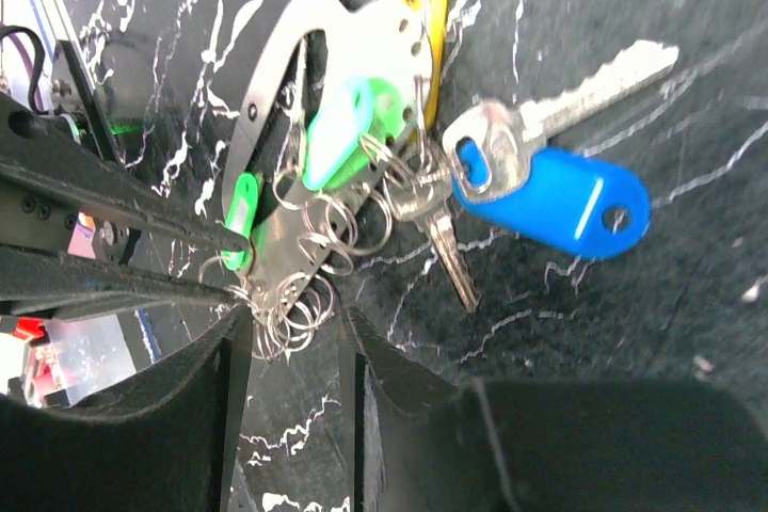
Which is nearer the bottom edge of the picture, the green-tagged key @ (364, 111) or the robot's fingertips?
The robot's fingertips.

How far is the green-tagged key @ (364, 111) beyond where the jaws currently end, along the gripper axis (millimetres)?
Approx. 42mm.

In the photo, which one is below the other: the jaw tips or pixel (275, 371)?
Pixel (275, 371).

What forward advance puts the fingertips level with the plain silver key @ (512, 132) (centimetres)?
Approx. 1.5cm.

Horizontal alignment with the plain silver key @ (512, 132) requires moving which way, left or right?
Right.

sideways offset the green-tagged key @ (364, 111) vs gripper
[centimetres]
2.3cm to the right.

